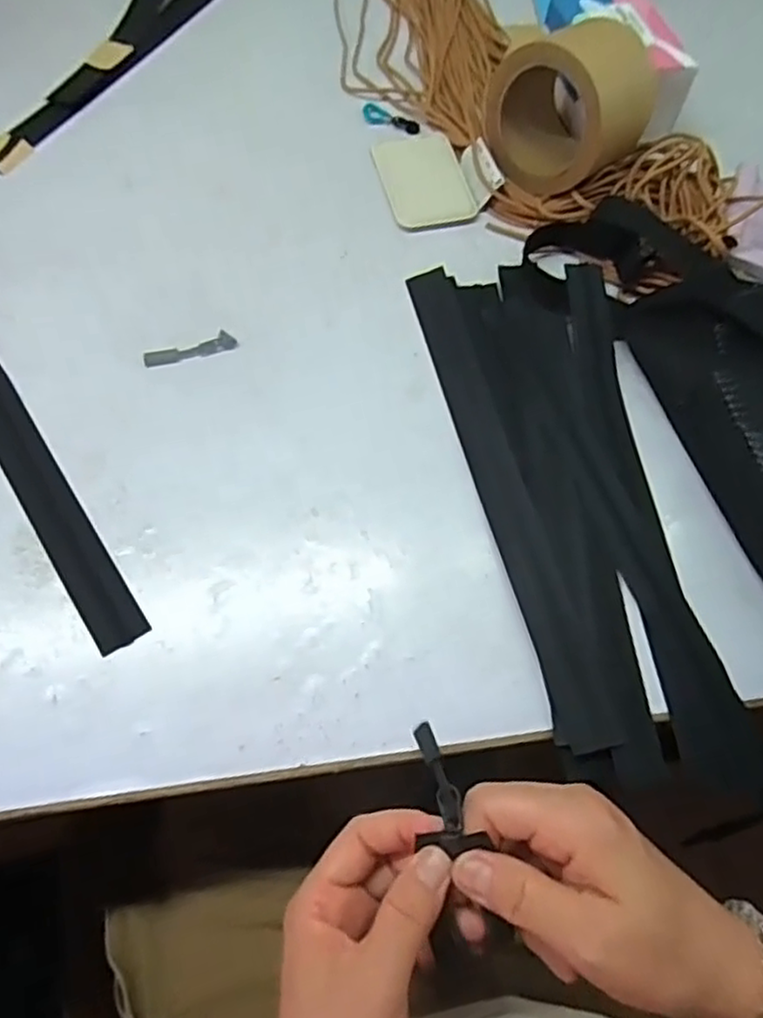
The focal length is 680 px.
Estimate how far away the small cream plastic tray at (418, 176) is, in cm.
57.2
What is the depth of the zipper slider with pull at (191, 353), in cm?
48.3
